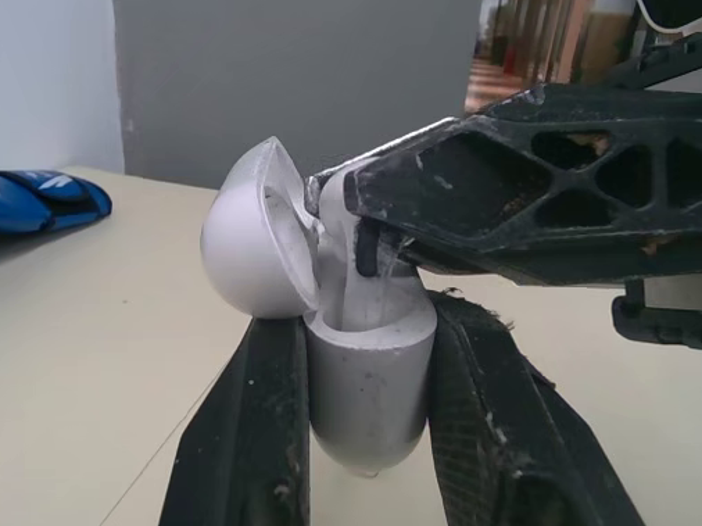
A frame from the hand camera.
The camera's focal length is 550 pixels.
(1) Which of these two is further from the camera: point (x=271, y=163), point (x=111, y=189)? Answer in a sentence.
Solution: Point (x=111, y=189) is the more distant one.
(2) How far is the white earbud case at (x=365, y=397) from where the picture was taken? (in centimeters) Answer in a sentence.
Solution: Its depth is about 7.8 cm.
(3) i need the depth for point (x=659, y=256)
(in centimeters) Answer in a sentence.
Solution: That's 7.1 cm.
(4) Out of point (x=226, y=376) and point (x=56, y=251), which is closer in? Answer in a sentence.
Solution: The nearer one is point (x=226, y=376).
(5) I'm wondering how far point (x=271, y=163) is from the white earbud case at (x=365, y=397). (in centimeters) Tell me briefly.
Solution: Around 3.8 cm, point to point.
(6) How long would a straight line from point (x=444, y=415) to point (x=659, y=256) be? (in centimeters) Tell me briefly.
Solution: Looks like 3.5 cm.
(7) What is the direct line distance between point (x=56, y=251) and point (x=440, y=158)? (in centimeters) Answer in a sentence.
Solution: They're about 49.9 cm apart.
(8) How distant is point (x=226, y=376) from point (x=111, y=189)? (in centimeters) Tell me briefly.
Solution: About 65.7 cm.
